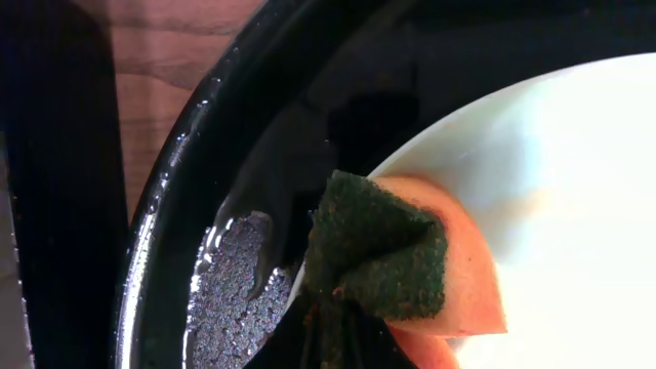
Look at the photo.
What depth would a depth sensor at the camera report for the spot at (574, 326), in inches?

Roughly 4.2 in.

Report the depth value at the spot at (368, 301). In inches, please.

Roughly 3.2 in.

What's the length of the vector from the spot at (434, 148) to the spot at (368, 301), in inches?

Roughly 1.9 in.

